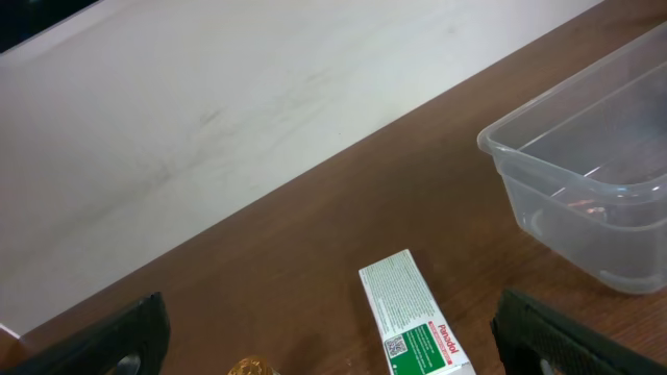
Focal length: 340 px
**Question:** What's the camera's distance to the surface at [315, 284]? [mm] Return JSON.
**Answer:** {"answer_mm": 377}

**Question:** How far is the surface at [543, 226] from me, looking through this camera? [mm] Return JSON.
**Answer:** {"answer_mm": 270}

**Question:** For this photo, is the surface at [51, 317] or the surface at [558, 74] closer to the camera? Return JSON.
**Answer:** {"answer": "surface at [558, 74]"}

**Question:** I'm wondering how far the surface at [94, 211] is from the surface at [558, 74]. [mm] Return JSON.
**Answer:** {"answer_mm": 785}

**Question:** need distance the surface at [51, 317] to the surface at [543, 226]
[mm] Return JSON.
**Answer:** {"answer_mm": 821}

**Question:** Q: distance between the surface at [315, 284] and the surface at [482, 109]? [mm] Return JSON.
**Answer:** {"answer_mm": 370}

